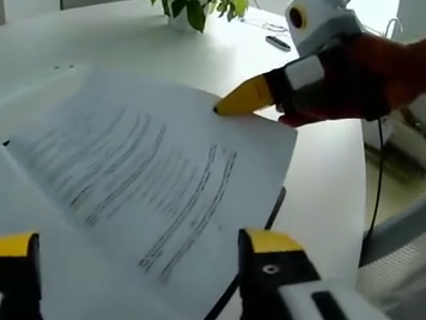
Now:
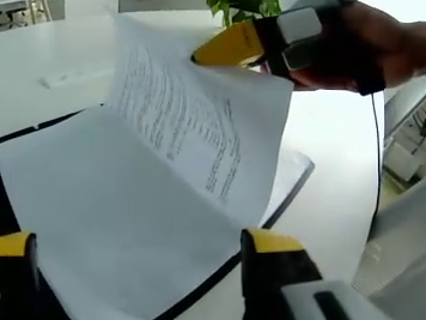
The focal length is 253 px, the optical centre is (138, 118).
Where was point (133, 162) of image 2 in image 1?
[37, 227]
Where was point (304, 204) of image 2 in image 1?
hidden
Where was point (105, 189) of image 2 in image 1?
hidden
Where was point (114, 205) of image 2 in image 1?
hidden
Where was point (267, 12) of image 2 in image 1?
out of view
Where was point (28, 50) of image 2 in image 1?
out of view
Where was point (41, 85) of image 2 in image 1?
out of view
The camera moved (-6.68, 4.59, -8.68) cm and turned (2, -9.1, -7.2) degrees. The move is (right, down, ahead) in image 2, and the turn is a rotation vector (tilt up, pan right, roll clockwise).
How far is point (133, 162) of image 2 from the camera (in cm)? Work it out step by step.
In image 1: (37, 227)
Lens distortion: too large to triangulate
Estimated depth ~ 30.5 cm
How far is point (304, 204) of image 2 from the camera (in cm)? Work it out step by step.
In image 1: hidden, so can't triangulate
Estimated depth ~ 25.9 cm
